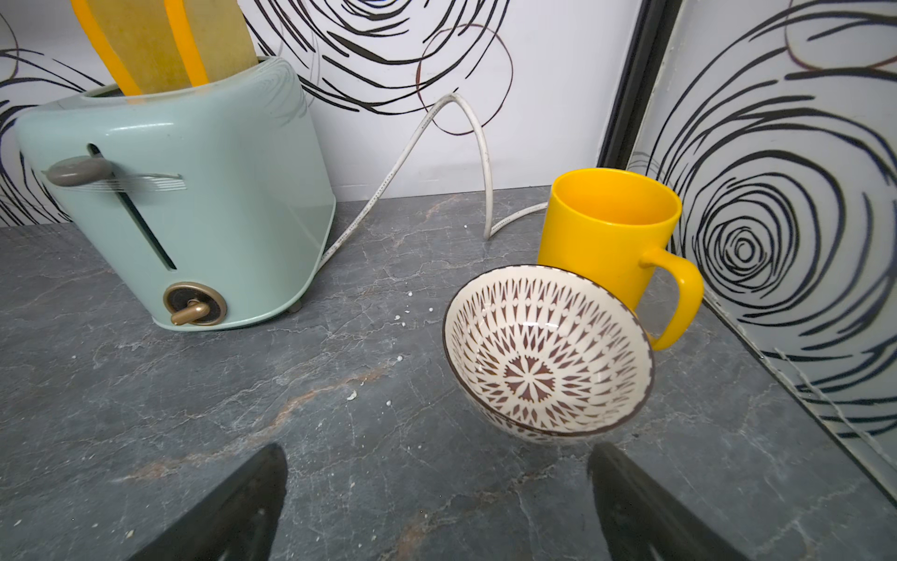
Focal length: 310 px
Relative to the jaws, the side-to-side position of the patterned bowl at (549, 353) is 8 cm right.
The along-axis distance from the fingertips to the patterned bowl works out to 11 cm.
